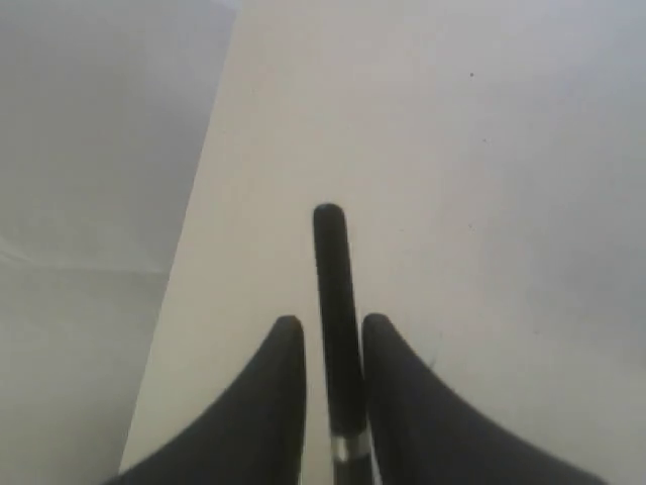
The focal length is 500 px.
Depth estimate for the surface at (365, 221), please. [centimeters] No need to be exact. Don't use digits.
Twenty-two centimetres.
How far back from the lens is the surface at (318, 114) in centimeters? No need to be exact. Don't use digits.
Twenty-six centimetres.
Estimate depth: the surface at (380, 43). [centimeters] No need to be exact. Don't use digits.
Twenty-three centimetres.
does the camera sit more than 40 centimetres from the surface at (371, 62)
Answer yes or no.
No.
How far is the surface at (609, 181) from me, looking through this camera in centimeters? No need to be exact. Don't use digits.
Fourteen centimetres.
